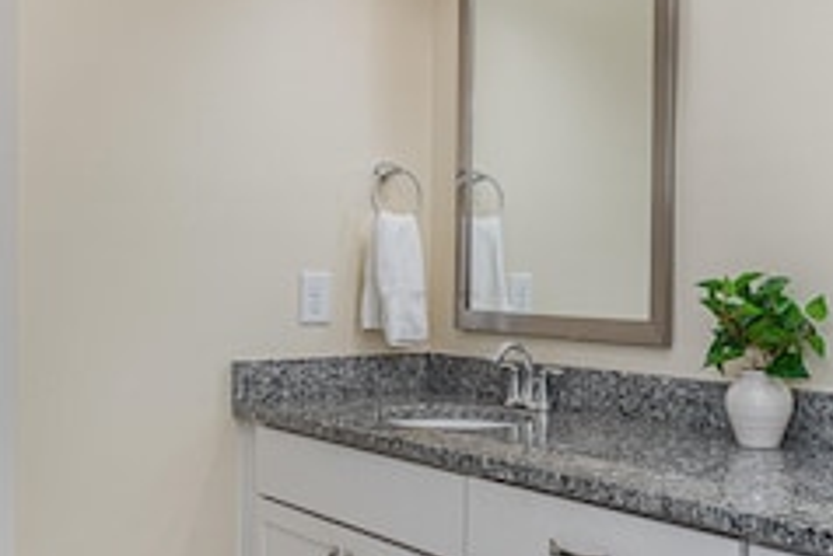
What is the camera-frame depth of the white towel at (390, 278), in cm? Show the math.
Edge pixels: (394, 210), (394, 346)
Actual size across the view ≈ 33.5 cm
Size in pixels = 346 − 210 = 136 px
Focal length ≈ 1060 px
Distance from the camera = focal length × actual size / size in pixels = 1060 × 33.5 / 136 = 261.1 cm
